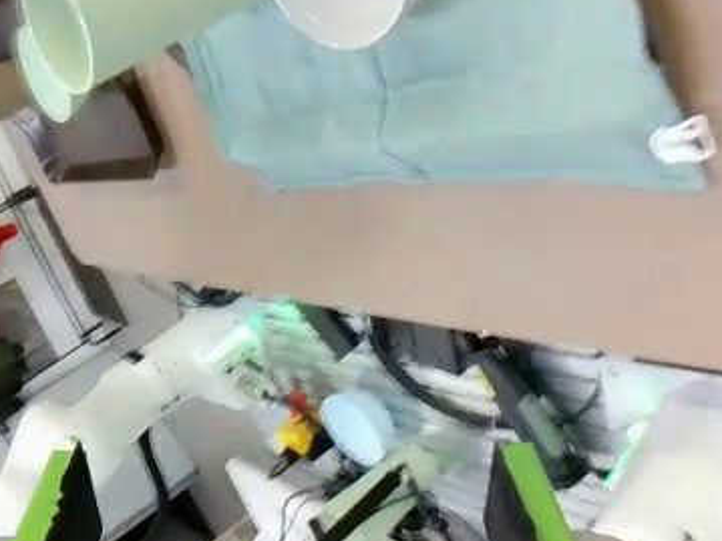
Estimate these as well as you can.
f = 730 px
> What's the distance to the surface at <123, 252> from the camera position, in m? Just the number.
1.004
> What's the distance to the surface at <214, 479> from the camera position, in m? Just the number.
4.525
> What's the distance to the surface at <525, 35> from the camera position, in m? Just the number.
0.361
